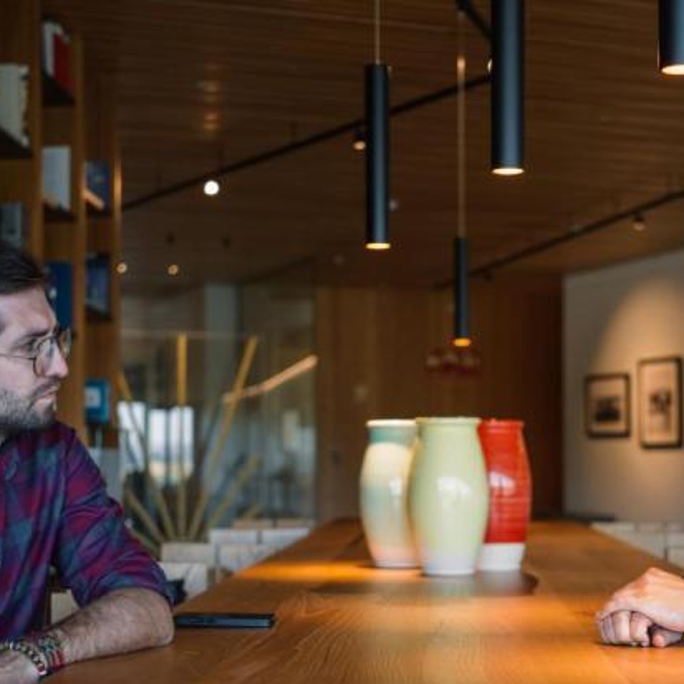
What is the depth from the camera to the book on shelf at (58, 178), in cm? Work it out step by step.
Edge pixels: (56, 145), (56, 209)
Actual span across the view ≈ 26.1 cm
Apparent span = 209 − 145 = 64 px
Focal length ≈ 1450 px
Distance from the camera = focal length × actual span / apparent span = 1450 × 26.1 / 64 = 591.3 cm
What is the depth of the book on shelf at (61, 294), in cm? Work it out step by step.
Edge pixels: (58, 261), (66, 327)
Actual span across the view ≈ 26.6 cm
Apparent span = √((66 − 58)² + (327 − 261)²) = 66 px
Distance from the camera = focal length × actual span / apparent span = 1450 × 26.6 / 66 = 584.4 cm
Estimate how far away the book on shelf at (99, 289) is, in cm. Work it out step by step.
Edge pixels: (102, 254), (100, 317)
Actual span across the view ≈ 29.2 cm
Apparent span = √((102 − 100)² + (317 − 254)²) = 63 px
Distance from the camera = focal length × actual span / apparent span = 1450 × 29.2 / 63 = 672.1 cm
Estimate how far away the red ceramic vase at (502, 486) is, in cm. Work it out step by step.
Edge pixels: (505, 419), (506, 573)
Actual span across the view ≈ 30.3 cm
Apparent span = √((506 − 505)² + (573 − 419)²) = 154 px
Distance from the camera = focal length × actual span / apparent span = 1450 × 30.3 / 154 = 285.3 cm
